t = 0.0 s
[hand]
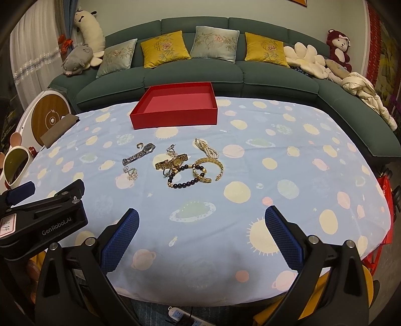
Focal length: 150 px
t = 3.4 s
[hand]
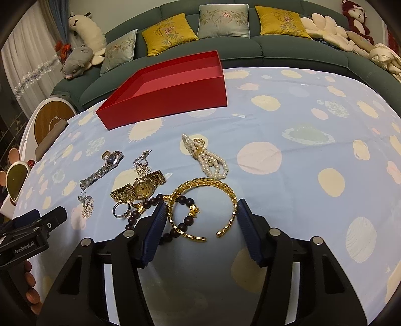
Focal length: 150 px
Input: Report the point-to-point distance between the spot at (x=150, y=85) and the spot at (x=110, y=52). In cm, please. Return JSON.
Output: {"value_cm": 124}
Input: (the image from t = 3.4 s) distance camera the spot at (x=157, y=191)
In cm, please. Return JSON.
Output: {"value_cm": 15}
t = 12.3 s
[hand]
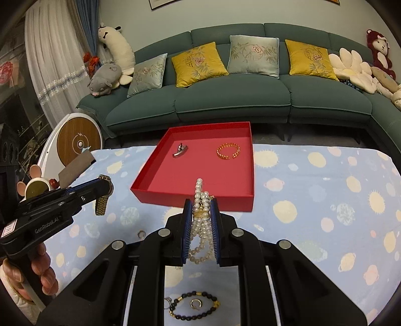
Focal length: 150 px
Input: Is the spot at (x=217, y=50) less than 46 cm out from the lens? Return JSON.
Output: {"value": false}
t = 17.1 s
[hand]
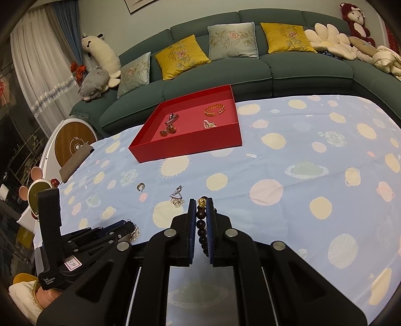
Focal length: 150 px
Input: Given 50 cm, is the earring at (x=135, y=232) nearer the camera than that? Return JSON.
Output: {"value": true}
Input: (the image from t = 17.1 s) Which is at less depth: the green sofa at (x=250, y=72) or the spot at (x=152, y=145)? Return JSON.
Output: {"value": "spot at (x=152, y=145)"}
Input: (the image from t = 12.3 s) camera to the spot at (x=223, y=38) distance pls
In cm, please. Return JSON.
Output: {"value_cm": 106}
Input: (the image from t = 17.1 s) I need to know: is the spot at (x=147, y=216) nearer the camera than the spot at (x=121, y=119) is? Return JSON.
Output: {"value": true}
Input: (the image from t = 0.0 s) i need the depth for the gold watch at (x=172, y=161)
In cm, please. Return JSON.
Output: {"value_cm": 31}
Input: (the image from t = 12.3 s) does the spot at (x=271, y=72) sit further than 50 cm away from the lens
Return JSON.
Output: {"value": true}
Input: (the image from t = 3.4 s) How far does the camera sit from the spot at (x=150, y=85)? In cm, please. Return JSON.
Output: {"value_cm": 38}
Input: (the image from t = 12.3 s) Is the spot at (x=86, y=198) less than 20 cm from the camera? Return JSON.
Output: {"value": true}
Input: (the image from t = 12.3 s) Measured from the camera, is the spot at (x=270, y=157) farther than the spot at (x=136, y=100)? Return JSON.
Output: {"value": false}
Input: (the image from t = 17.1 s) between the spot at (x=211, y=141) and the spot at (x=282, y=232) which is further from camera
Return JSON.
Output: {"value": "spot at (x=211, y=141)"}
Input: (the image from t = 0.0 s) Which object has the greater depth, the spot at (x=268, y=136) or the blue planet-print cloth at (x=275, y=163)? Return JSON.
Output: {"value": "spot at (x=268, y=136)"}
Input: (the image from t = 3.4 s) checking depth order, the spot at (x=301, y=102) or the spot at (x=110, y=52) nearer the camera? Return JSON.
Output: {"value": "spot at (x=301, y=102)"}
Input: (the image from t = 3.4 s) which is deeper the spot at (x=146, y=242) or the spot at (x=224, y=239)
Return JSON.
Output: {"value": "spot at (x=224, y=239)"}
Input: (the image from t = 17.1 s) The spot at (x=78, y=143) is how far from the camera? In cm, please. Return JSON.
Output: {"value_cm": 97}
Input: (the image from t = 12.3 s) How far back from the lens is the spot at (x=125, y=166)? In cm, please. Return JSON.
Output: {"value_cm": 45}
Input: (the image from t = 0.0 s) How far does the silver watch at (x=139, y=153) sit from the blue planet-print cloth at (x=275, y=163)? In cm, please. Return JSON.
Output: {"value_cm": 31}
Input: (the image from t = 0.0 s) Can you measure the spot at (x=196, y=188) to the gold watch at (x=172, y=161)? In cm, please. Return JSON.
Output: {"value_cm": 8}
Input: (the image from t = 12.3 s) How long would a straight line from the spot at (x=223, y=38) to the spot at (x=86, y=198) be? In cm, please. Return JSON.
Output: {"value_cm": 153}
